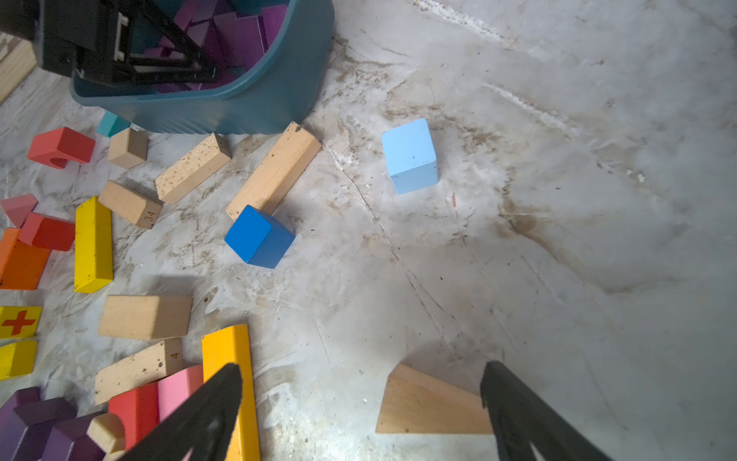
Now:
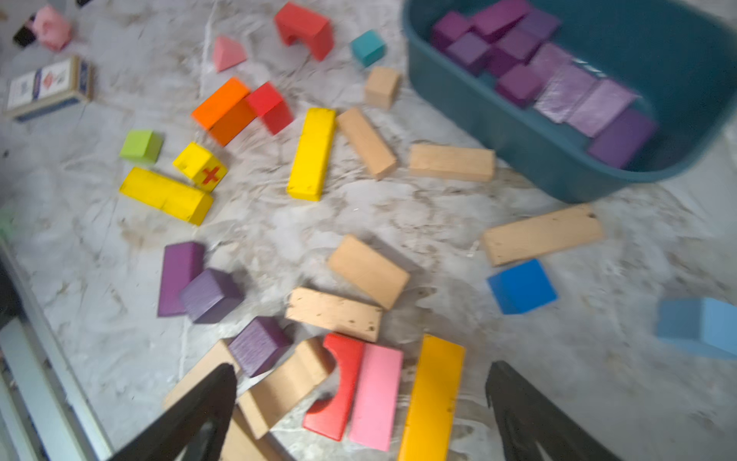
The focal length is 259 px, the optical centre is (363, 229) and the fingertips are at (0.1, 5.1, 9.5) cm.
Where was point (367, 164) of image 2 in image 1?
[131, 221]
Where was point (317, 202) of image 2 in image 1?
[112, 281]
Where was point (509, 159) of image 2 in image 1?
[236, 130]
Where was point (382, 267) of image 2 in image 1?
[136, 306]
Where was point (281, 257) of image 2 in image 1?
[97, 351]
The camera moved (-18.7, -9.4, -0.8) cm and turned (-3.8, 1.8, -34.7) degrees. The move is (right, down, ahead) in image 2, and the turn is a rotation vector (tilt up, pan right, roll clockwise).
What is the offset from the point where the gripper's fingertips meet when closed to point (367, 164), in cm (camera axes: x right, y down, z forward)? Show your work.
Same point in image 1: (131, 221)
Lens distortion: small
With the camera's turn undone = (131, 221) rotated by (3.8, -1.8, 34.7) degrees = (165, 64)
Disparity in x = 165 - 367 = -202 px
Pixels from centre = 165 - 363 = -198 px
Depth = (focal length * move right - pixels from centre * move ahead) / disparity = (259 * (-18.7) - (-198) * (-0.8)) / (-202) = (-4843.3 - 158.4) / (-202) = -5001.7 / (-202) = 24.8 cm
Right of the camera ≈ 0.4 cm
Down from the camera ≈ -5.8 cm
Offset = (right, down, depth) - fingertips = (0.4, -5.8, 24.8) - (0.1, 5.1, 9.5) = (0.3, -10.9, 15.3) cm
Would closing now pinch that exact spot? no
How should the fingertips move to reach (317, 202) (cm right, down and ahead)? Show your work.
Same point in image 1: (112, 281)
Lens distortion: small
With the camera's turn undone = (112, 281) rotated by (3.8, -1.8, 34.7) degrees = (115, 106)
Disparity in x = 115 - 317 = -202 px
Pixels from centre = 115 - 363 = -248 px
Depth = (focal length * move right - pixels from centre * move ahead) / disparity = (259 * (-18.7) - (-248) * (-0.8)) / (-202) = (-4843.3 - 198.4) / (-202) = -5041.7 / (-202) = 25.0 cm
Right of the camera ≈ -4.4 cm
Down from the camera ≈ -2.4 cm
Offset = (right, down, depth) - fingertips = (-4.4, -2.4, 25.0) - (0.1, 5.1, 9.5) = (-4.5, -7.5, 15.5) cm
Would closing now pinch that exact spot? no
